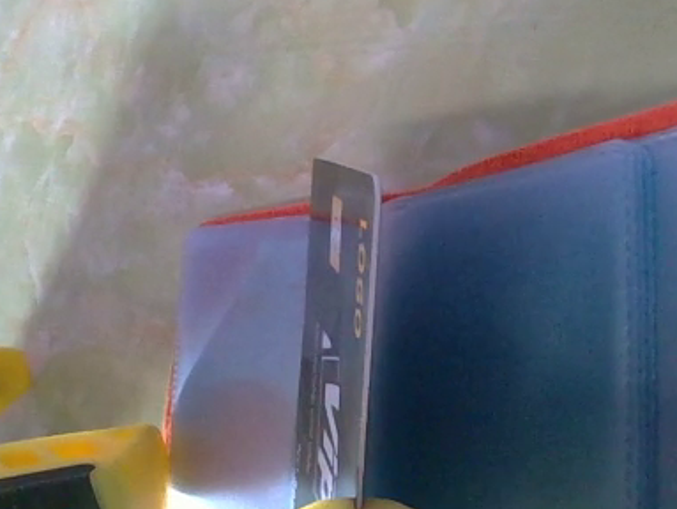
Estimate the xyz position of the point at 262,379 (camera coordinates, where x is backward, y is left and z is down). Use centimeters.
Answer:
(-15.3, 1.7, 2.8)

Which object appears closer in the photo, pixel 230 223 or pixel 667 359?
pixel 667 359

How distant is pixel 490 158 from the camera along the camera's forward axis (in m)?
0.131

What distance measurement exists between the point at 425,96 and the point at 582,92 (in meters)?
0.035

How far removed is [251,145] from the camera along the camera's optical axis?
0.182 metres

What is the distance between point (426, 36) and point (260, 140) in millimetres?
54

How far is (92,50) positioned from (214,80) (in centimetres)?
8.4

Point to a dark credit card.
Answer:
(338, 347)

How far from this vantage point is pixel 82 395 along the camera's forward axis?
0.223 metres

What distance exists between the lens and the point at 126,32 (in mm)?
240

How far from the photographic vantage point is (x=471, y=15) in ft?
0.458

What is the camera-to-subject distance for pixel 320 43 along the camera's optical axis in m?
0.170

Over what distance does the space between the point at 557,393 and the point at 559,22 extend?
0.223ft

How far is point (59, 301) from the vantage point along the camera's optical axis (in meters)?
0.243

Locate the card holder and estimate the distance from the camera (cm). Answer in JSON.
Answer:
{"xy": [552, 373], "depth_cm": 10.2}

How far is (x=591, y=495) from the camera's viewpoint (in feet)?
0.312

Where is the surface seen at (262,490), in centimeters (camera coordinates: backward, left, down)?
(-14.9, 1.7, 5.1)

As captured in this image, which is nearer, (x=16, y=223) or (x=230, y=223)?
(x=230, y=223)
